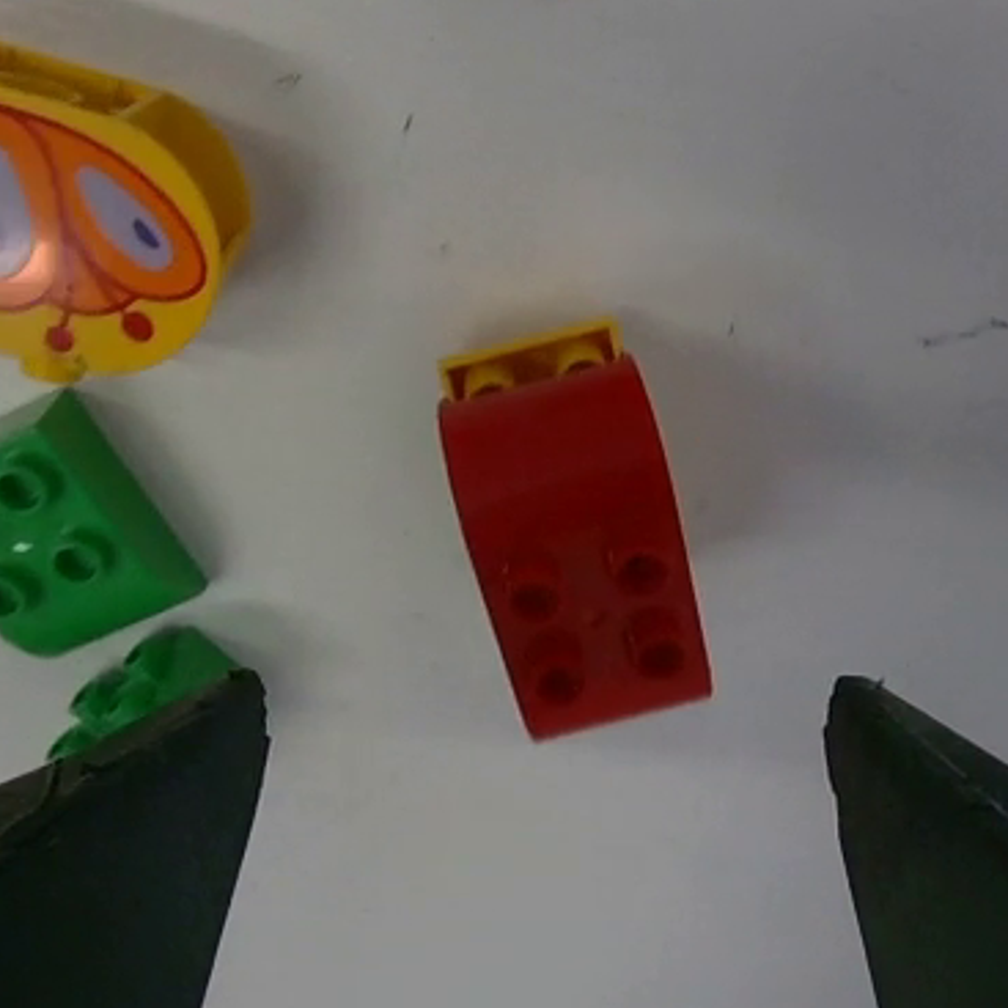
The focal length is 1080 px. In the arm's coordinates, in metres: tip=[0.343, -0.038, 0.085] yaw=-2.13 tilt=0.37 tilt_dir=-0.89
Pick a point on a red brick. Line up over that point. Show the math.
Red brick: pixel (578, 564)
Spot straight below the gripper: (530, 624)
Offset right in the image ≈ 0.007 m
Offset up in the image ≈ 0.009 m
Image right, in the arm's axes = (cos(yaw), sin(yaw)) = (cos(-2.13), sin(-2.13)) = (-0.531, -0.848)
Image up, in the arm's axes = (-sin(yaw), cos(yaw)) = (0.848, -0.531)
Move = offset right × image right + offset up × image up = 0.007 × (-0.531, -0.848) + 0.009 × (0.848, -0.531) = (0.004, -0.011) m
Target = tip + move = (0.343, -0.038) + (0.004, -0.011) = (0.347, -0.049) m
Distance to move = √(0.004² + (-0.011)²) = 0.012 m
Already lined up (within 0.02 m)? 0.012 < 0.02, so yes
